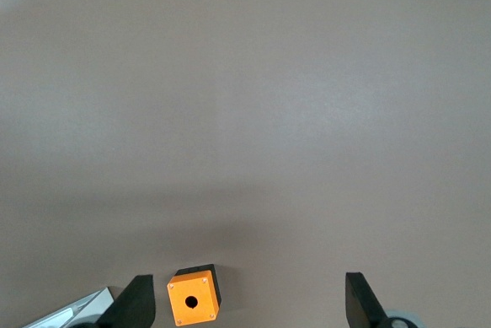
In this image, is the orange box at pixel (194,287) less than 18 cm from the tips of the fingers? no
